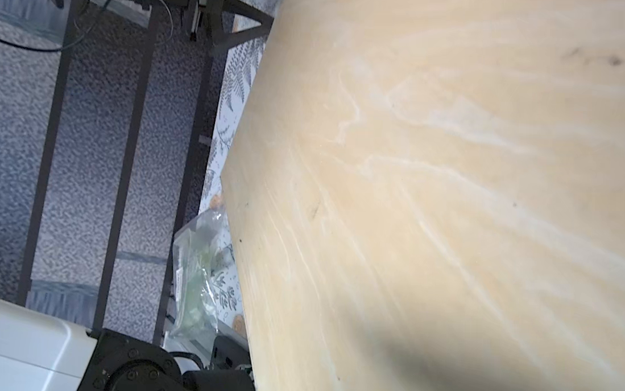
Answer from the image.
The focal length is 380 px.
Q: What's the range from the camera to the point at (x=106, y=364)?
A: 0.240 m
Q: What's the range from the camera to the point at (x=13, y=122)?
A: 0.474 m
Q: What's the range from the camera to the point at (x=119, y=213)?
A: 0.540 m
Q: What's the range from the camera to the point at (x=25, y=371)?
A: 0.220 m
Q: What's the range from the camera to the point at (x=202, y=164)?
A: 0.608 m
